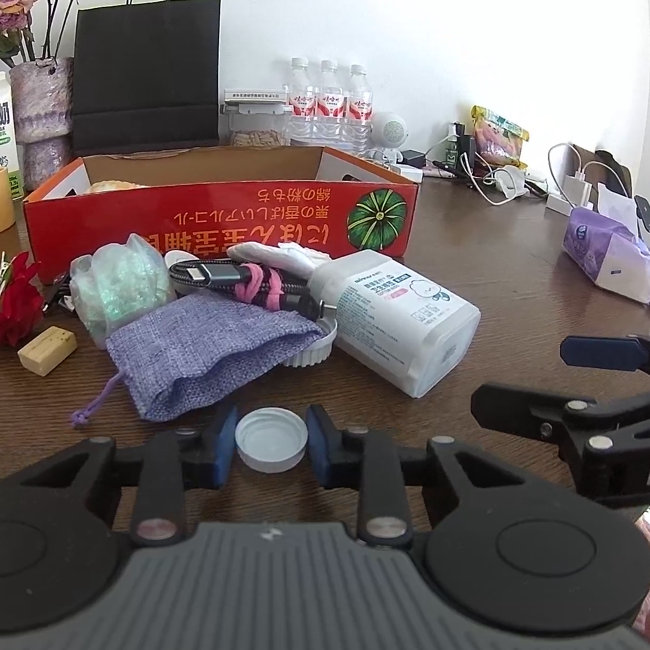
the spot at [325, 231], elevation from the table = 29 mm
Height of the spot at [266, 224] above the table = 37 mm
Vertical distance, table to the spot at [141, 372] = 26 mm
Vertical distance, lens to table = 136 mm
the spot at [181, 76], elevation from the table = 176 mm
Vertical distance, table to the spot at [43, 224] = 55 mm
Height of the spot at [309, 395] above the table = 0 mm
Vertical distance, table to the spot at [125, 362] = 24 mm
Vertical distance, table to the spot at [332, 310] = 32 mm
